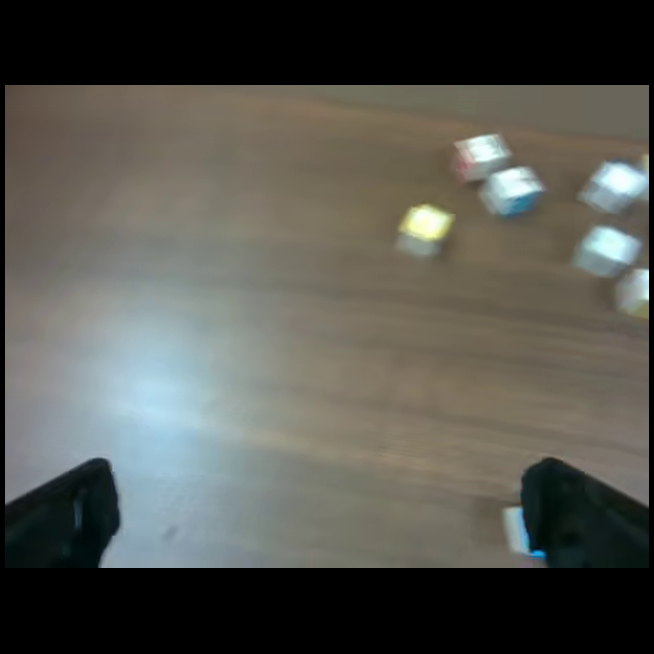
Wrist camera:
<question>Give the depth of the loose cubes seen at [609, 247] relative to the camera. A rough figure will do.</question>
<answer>Around 15 in</answer>
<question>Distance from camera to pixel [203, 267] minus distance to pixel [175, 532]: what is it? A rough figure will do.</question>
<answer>Around 3 in</answer>
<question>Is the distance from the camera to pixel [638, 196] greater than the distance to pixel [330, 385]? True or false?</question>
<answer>True</answer>
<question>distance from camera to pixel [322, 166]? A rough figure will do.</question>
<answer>Around 18 in</answer>
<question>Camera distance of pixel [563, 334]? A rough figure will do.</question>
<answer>Around 15 in</answer>
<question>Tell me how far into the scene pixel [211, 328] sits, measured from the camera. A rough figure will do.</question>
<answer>Around 15 in</answer>
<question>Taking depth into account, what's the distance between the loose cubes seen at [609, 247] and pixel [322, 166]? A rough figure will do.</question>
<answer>Around 11 in</answer>
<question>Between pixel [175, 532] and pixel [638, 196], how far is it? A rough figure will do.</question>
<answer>Around 21 in</answer>
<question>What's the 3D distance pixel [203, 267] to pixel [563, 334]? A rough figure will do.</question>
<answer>Around 13 in</answer>
